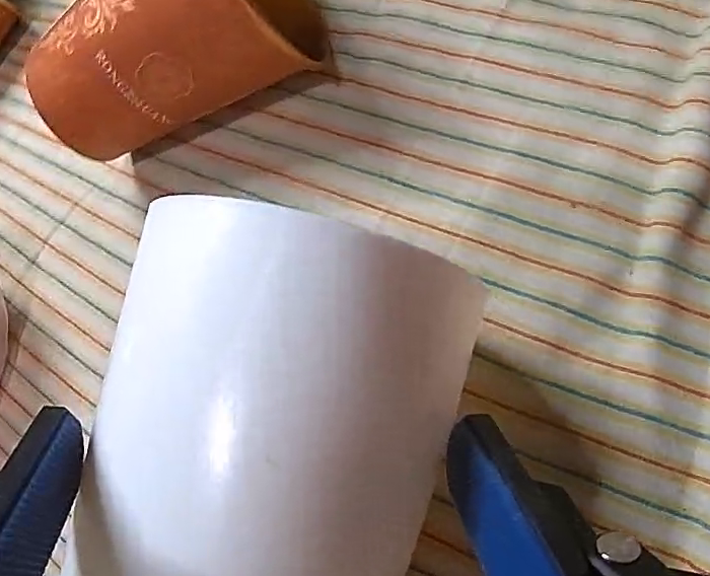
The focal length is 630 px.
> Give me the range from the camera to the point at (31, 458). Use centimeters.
about 9 centimeters
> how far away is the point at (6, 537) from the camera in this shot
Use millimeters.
about 74 millimeters
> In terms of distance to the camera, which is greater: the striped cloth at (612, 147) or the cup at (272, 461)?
the striped cloth
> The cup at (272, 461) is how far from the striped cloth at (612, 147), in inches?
about 5 inches
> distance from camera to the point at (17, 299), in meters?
about 0.22 meters
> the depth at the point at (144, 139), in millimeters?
about 198 millimeters
